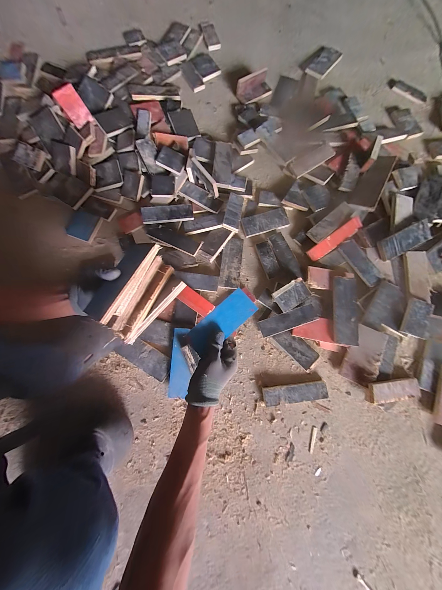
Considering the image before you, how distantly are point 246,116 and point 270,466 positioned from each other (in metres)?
1.11

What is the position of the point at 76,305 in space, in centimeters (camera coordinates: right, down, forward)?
(-27.7, 1.9, 36.1)

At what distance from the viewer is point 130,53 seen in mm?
753

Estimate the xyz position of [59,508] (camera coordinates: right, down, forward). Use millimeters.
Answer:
(-136, 180, 159)

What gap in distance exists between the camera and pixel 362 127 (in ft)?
2.21

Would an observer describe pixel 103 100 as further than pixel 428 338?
Yes

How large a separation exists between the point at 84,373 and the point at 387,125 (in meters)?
1.34

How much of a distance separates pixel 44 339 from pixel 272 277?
1.982 ft

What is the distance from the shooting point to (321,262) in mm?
591

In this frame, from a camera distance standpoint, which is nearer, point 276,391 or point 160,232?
point 276,391

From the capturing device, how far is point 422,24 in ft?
2.60

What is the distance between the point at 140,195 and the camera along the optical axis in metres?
0.62

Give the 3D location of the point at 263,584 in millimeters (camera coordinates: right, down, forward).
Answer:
(99, 677, 441)

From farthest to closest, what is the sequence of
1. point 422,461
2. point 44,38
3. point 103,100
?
point 44,38 > point 103,100 > point 422,461

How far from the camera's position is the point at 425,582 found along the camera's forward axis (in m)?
0.44

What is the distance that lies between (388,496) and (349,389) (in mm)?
262

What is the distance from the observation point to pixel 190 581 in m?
0.44

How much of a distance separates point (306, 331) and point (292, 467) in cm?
34.7

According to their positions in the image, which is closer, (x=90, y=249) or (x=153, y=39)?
(x=90, y=249)

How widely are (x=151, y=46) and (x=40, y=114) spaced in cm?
52.7

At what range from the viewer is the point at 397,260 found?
1.870 feet

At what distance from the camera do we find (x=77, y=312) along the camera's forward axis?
1.240ft

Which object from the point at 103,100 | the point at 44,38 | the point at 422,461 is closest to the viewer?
the point at 422,461
